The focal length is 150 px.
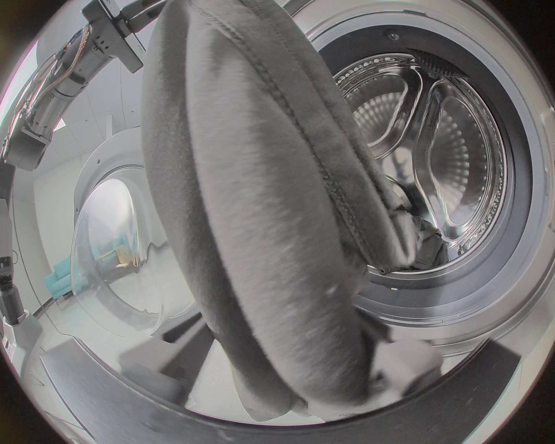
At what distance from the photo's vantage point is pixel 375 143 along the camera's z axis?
30.5 cm

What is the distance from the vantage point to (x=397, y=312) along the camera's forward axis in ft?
0.441

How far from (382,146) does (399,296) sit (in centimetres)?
32.6

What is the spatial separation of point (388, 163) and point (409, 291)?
11.41 inches

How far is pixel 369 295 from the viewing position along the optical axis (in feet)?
0.566

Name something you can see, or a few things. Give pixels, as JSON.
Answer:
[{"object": "hanging garment", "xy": [260, 201]}]

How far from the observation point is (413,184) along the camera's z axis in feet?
0.871

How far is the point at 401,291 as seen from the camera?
0.507 feet

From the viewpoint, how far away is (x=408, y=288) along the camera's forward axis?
6.00 inches

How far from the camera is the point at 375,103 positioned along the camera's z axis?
278 millimetres

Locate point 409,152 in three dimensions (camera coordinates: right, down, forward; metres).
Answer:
(0.294, -0.155, 0.252)

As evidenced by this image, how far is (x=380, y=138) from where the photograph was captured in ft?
0.952

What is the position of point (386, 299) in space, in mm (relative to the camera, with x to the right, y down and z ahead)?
(141, 101, 155)
